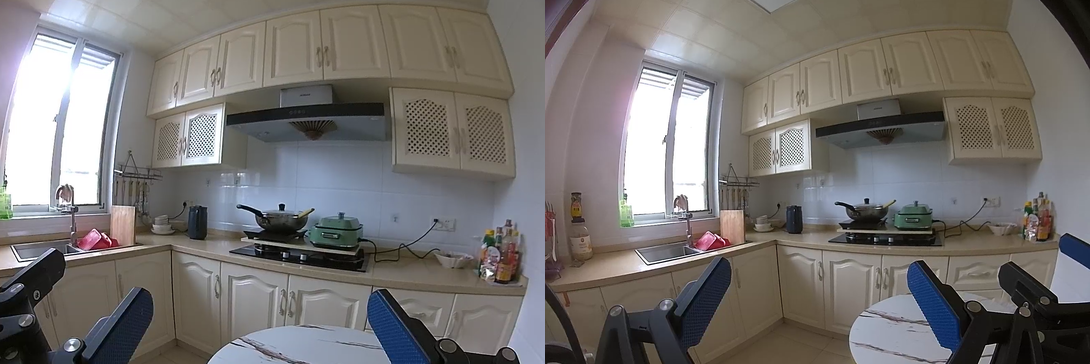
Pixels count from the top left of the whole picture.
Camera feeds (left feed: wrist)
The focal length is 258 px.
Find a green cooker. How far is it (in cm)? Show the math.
Location: (338, 232)
Endpoints: (333, 248), (337, 214)
Apparent size = √((337 − 333)² + (248 − 214)²) = 34 px
Actual size ≈ 17.3 cm
Depth = focal length × actual size / apparent size = 258 × 17.3 / 34 = 131.3 cm
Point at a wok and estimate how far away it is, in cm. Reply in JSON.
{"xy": [282, 219], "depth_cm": 143.3}
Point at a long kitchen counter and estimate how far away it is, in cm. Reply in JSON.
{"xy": [407, 274], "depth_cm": 108.2}
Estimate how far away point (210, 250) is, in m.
1.511
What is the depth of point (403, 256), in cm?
142.8
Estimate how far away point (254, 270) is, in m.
1.317
